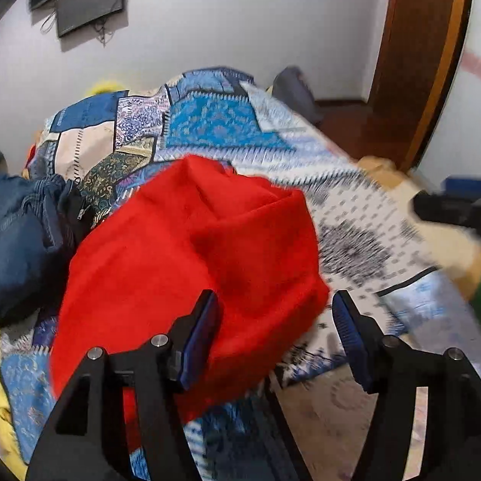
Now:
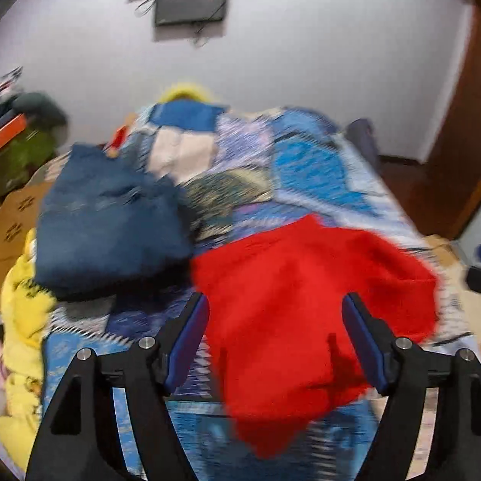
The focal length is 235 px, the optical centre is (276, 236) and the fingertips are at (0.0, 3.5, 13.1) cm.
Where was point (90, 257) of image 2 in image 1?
out of view
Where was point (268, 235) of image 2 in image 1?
[129, 201]
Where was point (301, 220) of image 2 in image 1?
[162, 173]
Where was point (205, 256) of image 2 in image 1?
[83, 243]
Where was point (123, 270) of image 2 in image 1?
[19, 280]
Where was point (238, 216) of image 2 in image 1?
[120, 190]
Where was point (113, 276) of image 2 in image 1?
[15, 288]
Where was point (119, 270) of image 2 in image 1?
[17, 281]
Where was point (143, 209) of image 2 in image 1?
[33, 215]
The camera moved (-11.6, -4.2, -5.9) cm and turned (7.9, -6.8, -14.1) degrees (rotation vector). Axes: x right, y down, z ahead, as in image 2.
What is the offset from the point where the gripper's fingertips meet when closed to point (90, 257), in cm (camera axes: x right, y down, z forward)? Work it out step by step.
Same point in image 1: out of view, so can't triangulate
Depth by eye ≈ 22.1 cm
Right of the camera ≈ -22.8 cm
Down from the camera ≈ 2.6 cm
From the fingertips = (right, down, depth) - fingertips = (-22.8, 2.6, 22.1) - (0.0, 3.5, 13.1) = (-22.8, -0.9, 9.0) cm
Between the fingers? no
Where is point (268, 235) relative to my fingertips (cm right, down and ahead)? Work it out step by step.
Same point in image 1: (129, 201)
Lens distortion: too large to triangulate
Depth by eye ≈ 33.4 cm
Right of the camera = (x - centre x) × depth / focal length = (268 - 276) × 33.4 / 235 = -1.1 cm
Down from the camera = (y - centre y) × depth / focal length = (235 - 236) × 33.4 / 235 = -0.1 cm
From the fingertips = (right, down, depth) - fingertips = (-1.1, -0.1, 33.4) - (0.0, 3.5, 13.1) = (-1.1, -3.6, 20.3) cm
Between the fingers? no
